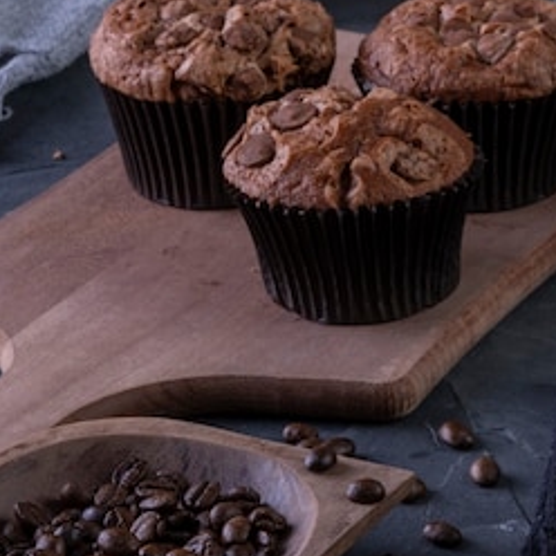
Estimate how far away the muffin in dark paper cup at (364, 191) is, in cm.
93.2
